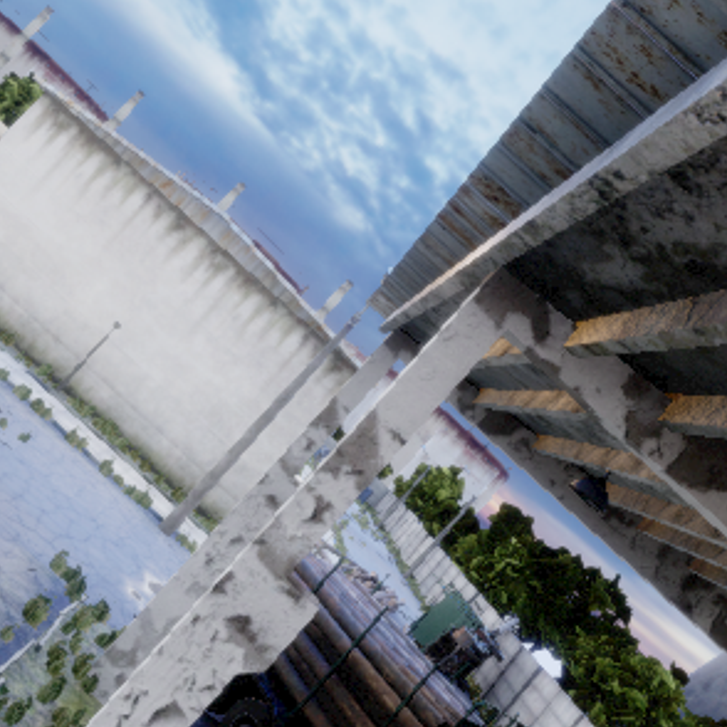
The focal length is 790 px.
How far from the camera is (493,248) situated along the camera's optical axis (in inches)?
218

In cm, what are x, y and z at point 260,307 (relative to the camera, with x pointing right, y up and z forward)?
(-397, 215, 2983)

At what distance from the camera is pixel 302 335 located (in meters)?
29.9

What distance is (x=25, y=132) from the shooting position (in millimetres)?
29261

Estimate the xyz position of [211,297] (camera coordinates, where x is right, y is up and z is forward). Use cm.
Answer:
(-583, 252, 2969)

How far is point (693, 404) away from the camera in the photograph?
6.32m

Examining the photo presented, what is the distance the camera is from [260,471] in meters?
29.7

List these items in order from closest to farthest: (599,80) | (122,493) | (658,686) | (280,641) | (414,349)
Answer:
(599,80), (280,641), (414,349), (122,493), (658,686)

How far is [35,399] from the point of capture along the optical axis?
24.0 metres

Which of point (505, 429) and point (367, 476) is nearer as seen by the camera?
point (367, 476)

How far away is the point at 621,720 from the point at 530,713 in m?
4.22

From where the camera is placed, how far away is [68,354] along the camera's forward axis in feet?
95.7

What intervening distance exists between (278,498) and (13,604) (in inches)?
196

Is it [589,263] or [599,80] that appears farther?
[589,263]

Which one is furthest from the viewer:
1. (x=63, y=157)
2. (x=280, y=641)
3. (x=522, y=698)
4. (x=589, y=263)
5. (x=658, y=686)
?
(x=522, y=698)

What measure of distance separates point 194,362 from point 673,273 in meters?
26.2

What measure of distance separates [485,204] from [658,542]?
9.97 meters

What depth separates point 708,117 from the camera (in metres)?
2.74

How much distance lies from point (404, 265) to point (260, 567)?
4390 mm

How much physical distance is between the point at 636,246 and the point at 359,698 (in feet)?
36.7

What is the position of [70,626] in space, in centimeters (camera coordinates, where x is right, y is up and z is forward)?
(-527, -469, 1396)

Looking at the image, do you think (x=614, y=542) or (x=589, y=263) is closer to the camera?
(x=589, y=263)

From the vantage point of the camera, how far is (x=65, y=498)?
19778mm
